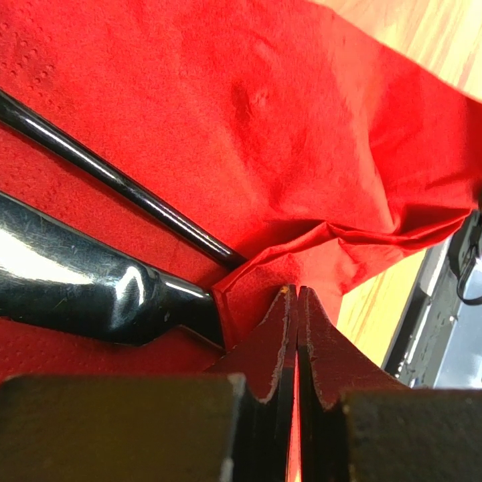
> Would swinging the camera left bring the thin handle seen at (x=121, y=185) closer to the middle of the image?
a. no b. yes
b. yes
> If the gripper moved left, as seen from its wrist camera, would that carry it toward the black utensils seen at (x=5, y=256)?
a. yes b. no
a. yes
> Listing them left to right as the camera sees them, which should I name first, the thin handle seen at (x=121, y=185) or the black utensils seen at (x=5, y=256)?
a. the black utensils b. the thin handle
a. the black utensils
